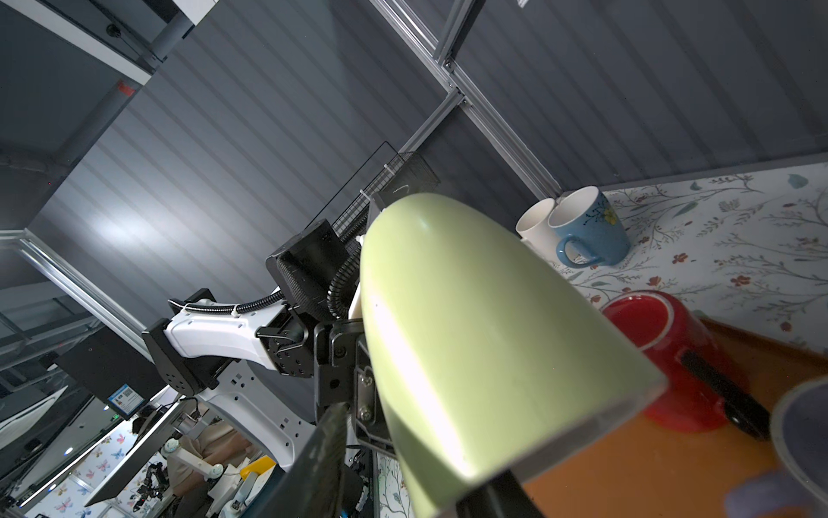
Q1. To line up sideways with the red mug at x=705, y=398, should the gripper move to the left or to the right? Format: JSON
A1. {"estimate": "right"}

Q2. Which lateral side of the fingertips, as seen in the photo, is the blue mug at x=584, y=222 on? Format: JSON
A2. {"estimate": "right"}

Q3. To reach the red mug at x=705, y=398, which is stationary, would the blue mug at x=584, y=222 move closer to the camera or farther from the camera? Format: JSON
A3. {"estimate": "closer"}

Q4. Vertically in the frame, which direction is the red mug at x=705, y=398 from the blue mug at x=584, y=222: down or up? Format: JSON
A4. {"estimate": "down"}

